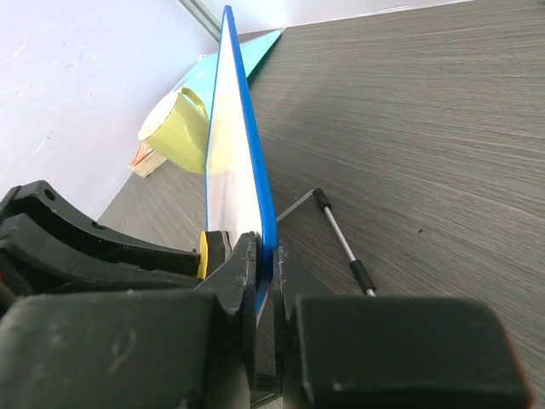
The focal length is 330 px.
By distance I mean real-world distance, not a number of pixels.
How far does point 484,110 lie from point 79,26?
2.473 ft

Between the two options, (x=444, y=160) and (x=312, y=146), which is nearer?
(x=444, y=160)

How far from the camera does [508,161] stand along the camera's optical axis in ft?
0.760

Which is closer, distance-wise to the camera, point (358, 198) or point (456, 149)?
point (456, 149)

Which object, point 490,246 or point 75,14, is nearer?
point 490,246

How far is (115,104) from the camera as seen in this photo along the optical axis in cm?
75.4

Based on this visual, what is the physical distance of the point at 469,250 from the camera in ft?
0.721

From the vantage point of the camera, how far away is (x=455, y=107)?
283 mm

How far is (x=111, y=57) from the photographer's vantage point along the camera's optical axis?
71.8 centimetres

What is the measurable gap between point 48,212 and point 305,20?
51.9 centimetres

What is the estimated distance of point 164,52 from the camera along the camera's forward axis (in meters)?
0.769

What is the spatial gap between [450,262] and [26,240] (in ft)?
0.800

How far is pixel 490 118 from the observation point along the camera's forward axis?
0.257m

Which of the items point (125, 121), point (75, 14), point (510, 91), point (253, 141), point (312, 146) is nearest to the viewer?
point (253, 141)

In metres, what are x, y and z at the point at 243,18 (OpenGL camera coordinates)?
(-0.064, 0.388, -0.692)

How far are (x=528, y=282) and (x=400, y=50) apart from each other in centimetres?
27.8

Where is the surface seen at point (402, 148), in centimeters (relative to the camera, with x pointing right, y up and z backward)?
(11.5, 5.0, -29.8)

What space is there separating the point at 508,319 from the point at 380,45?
32.9 cm

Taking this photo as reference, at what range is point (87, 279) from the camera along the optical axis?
16.4 centimetres

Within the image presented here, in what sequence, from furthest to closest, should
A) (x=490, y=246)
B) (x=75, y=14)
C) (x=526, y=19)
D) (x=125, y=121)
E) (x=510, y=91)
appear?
1. (x=125, y=121)
2. (x=75, y=14)
3. (x=526, y=19)
4. (x=510, y=91)
5. (x=490, y=246)

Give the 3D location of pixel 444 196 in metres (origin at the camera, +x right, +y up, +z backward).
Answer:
(0.128, 0.006, -0.250)

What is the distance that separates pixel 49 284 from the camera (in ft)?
0.506

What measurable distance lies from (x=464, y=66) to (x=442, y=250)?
17.8 centimetres
